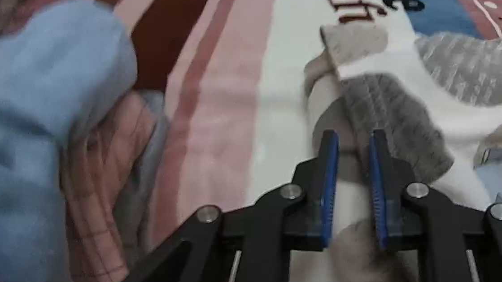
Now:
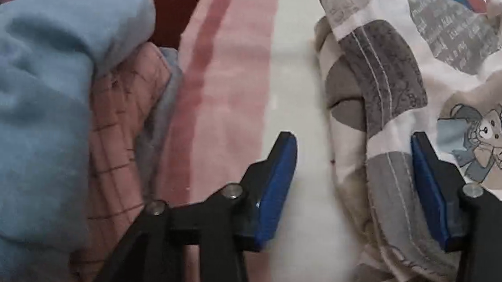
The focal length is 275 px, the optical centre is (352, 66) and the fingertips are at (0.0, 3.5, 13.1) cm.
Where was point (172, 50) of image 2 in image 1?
[159, 95]
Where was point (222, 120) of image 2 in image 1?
[207, 171]
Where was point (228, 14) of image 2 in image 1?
[216, 54]
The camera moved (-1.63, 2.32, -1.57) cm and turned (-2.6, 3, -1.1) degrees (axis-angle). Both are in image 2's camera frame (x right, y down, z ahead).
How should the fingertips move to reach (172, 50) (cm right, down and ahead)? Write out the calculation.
Same point in image 1: (159, 95)
Lens distortion: too large to triangulate
Estimated depth ~ 17.4 cm
Right of the camera ~ -13.5 cm
Down from the camera ~ -1.2 cm
Offset = (right, down, depth) - fingertips = (-13.5, -1.2, 17.4) - (0.0, 3.5, 13.1) = (-13.5, -4.7, 4.3) cm
Would the fingertips close on that exact spot? no
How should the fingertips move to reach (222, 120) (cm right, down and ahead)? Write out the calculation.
Same point in image 1: (207, 171)
Lens distortion: too large to triangulate
Estimated depth ~ 15.7 cm
Right of the camera ~ -8.2 cm
Down from the camera ~ 3.4 cm
Offset = (right, down, depth) - fingertips = (-8.2, 3.4, 15.7) - (0.0, 3.5, 13.1) = (-8.2, -0.1, 2.6) cm
Would the fingertips close on that exact spot? no
